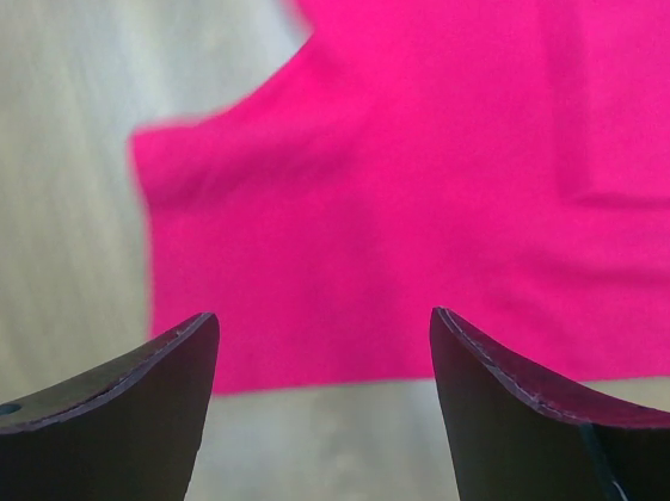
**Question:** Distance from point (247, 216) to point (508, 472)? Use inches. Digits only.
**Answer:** 8

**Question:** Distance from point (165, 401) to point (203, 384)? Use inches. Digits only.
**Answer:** 1

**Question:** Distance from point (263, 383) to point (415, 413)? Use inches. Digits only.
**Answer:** 3

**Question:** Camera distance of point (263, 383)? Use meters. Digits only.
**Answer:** 0.26

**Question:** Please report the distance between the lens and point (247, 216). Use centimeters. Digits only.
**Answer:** 26

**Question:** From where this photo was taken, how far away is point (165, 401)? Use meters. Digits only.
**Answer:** 0.10

